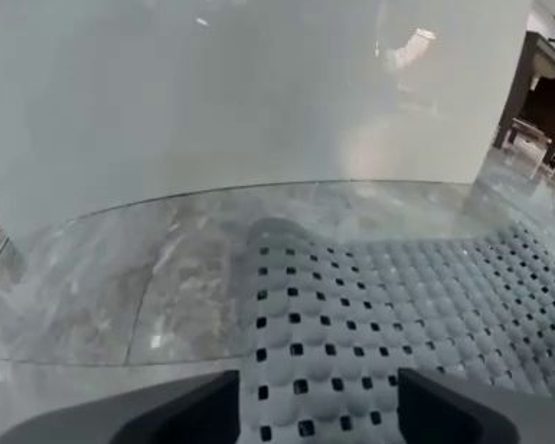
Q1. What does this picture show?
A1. It shows a grey mat full of holes on a glossy tiled floor, next to a shiny pale wall-like surface, seen from just above my gripper.

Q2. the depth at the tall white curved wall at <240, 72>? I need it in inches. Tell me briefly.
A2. Estimated at 13.5 inches.

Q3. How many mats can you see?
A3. One mat

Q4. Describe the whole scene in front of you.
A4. A grey, bumpy mat with rows of holes lies on a shiny, marbled grey tile floor, with my two dark gripper fingers at the bottom of the view. Behind it is a glossy, pale surface that reflects some light. Some dark furniture is partly visible at the upper right.

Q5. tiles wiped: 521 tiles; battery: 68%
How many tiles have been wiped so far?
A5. 521 tiles

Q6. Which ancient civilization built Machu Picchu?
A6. The Inca

